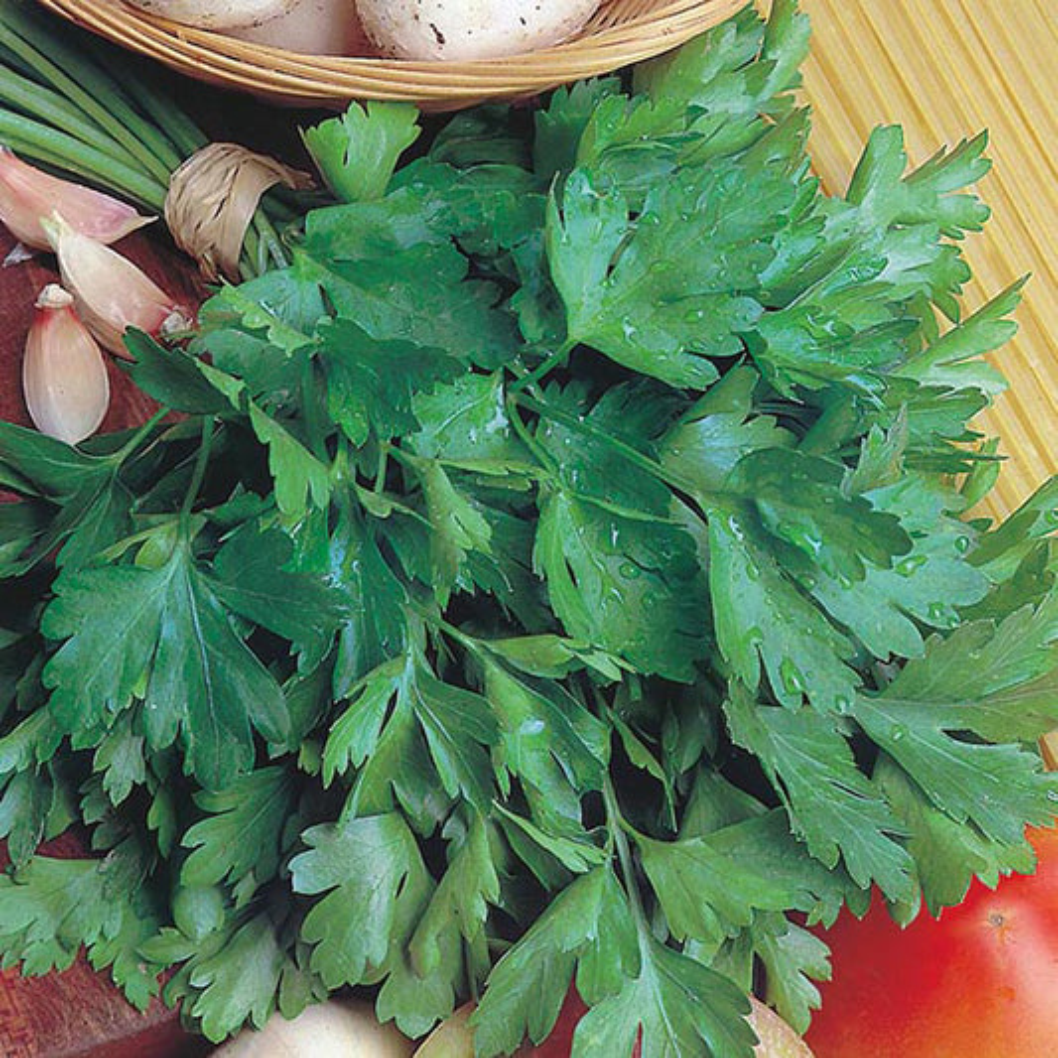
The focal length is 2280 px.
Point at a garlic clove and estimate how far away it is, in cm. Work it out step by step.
Location: (64, 372)
Edges: (50, 284), (74, 443)
Size in pixels = √((74 − 50)² + (443 − 284)²) = 161 px
Physical size ≈ 3.1 cm
Depth = focal length × physical size / size in pixels = 2280 × 3.1 / 161 = 43.9 cm
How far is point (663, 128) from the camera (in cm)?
41.5
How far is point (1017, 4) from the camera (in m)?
0.521
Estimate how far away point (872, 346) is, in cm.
40.0
